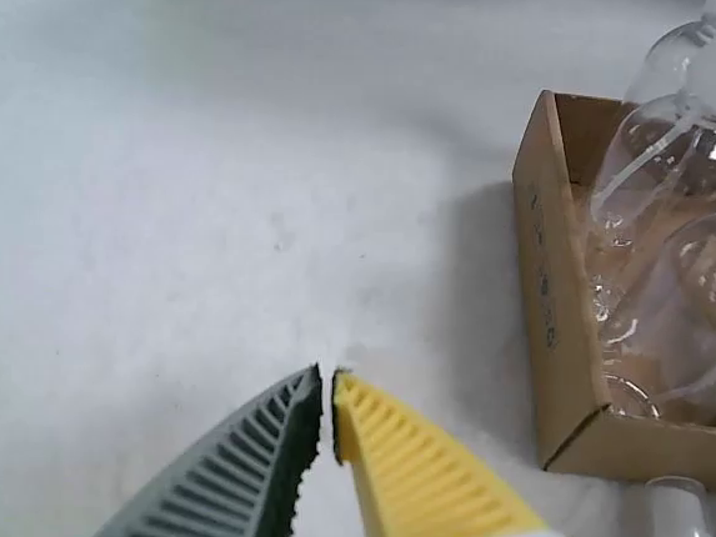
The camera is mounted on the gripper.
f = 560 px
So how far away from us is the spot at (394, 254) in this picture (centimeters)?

27.2 centimeters

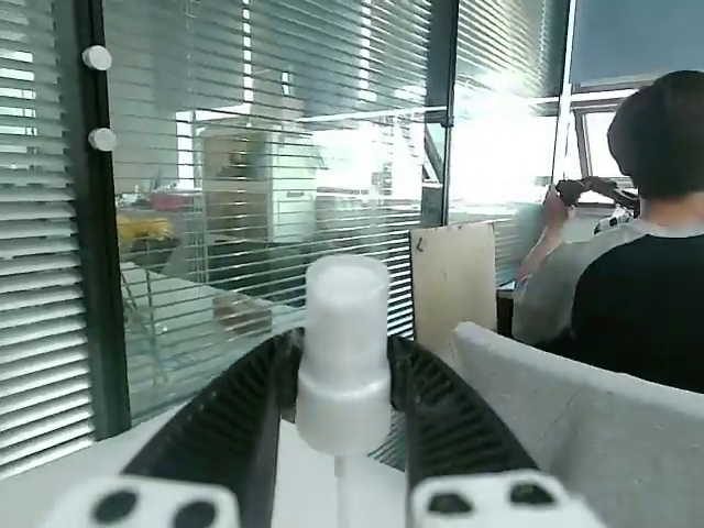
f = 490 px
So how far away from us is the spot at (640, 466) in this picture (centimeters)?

45.7 centimeters

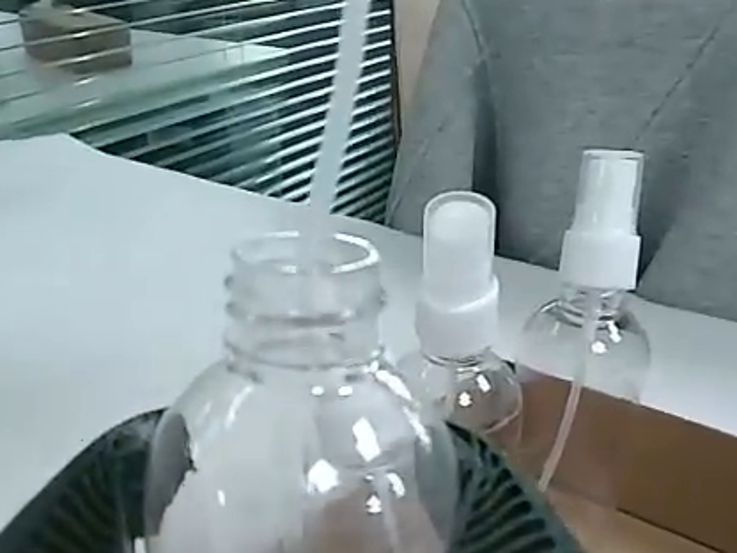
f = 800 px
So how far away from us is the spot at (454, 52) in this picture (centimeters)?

50.1 centimeters

